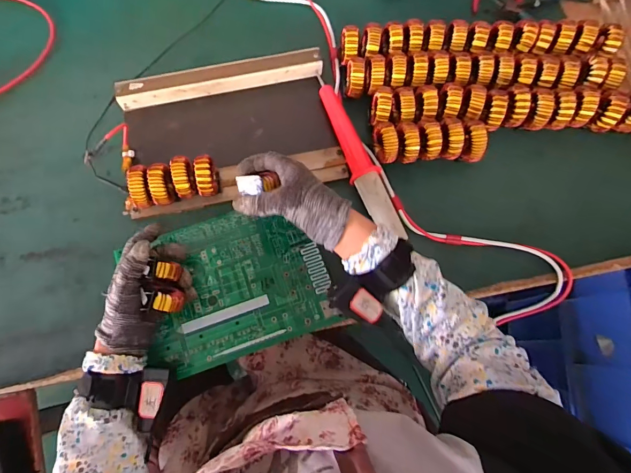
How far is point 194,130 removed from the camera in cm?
52.1

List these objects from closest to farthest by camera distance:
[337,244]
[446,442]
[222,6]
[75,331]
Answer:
[446,442], [337,244], [75,331], [222,6]

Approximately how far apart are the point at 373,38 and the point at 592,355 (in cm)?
63.3

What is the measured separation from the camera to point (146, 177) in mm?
425

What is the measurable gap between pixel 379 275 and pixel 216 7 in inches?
19.53

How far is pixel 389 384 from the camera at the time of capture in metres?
0.529

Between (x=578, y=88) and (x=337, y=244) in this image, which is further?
(x=578, y=88)

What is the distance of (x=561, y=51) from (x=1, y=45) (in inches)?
33.67

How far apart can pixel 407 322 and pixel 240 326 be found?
0.196 metres

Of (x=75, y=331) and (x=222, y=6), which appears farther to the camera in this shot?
(x=222, y=6)

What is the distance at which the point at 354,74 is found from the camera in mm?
506

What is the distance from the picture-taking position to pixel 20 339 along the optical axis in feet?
1.386

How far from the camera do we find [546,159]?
53.4 cm

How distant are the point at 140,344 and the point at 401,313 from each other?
0.948 feet

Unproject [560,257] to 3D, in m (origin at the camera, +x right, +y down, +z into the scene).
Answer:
(0.311, 0.027, 0.499)

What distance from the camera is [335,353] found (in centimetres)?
56.3

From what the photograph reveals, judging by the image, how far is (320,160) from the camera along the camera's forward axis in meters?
0.502

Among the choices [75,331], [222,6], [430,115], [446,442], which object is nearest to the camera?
[446,442]

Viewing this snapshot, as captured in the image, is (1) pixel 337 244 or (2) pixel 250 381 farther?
(2) pixel 250 381

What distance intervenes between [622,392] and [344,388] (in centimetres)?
43.4

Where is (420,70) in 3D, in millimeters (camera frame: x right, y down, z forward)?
(142, -228, 518)

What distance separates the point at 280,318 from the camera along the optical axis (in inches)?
17.79

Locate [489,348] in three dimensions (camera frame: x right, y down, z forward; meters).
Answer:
(0.159, 0.104, 0.355)
